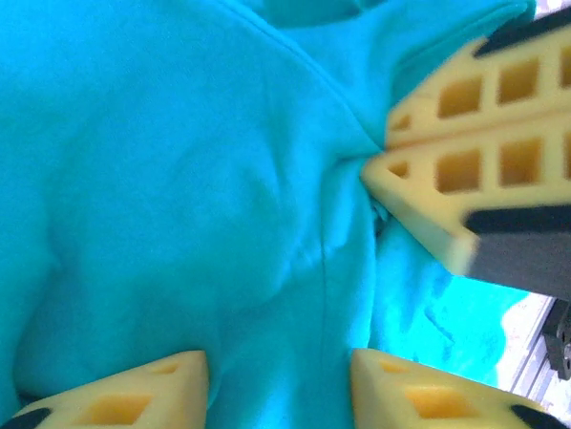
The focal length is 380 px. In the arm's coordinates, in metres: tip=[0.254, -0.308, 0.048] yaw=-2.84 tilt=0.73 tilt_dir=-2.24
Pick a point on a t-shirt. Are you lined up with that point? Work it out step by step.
T-shirt: pixel (154, 173)
Going straight down, the gripper lands at: (277, 370)
Error right in the picture ≈ -0.027 m
Error up in the picture ≈ 0.047 m
Picture right, in the arm's axes = (cos(yaw), sin(yaw)) = (cos(-2.84), sin(-2.84)) = (-0.955, -0.297)
Picture up, in the arm's axes = (-sin(yaw), cos(yaw)) = (0.297, -0.955)
Move = error right × picture right + error up × picture up = -0.027 × (-0.955, -0.297) + 0.047 × (0.297, -0.955) = (0.040, -0.037) m
Target = tip + move = (0.254, -0.308) + (0.040, -0.037) = (0.294, -0.345) m
Length of the move = √(0.040² + (-0.037)²) = 0.054 m
Lined up (within 0.02 m)? 0.054 ≥ 0.02, so no
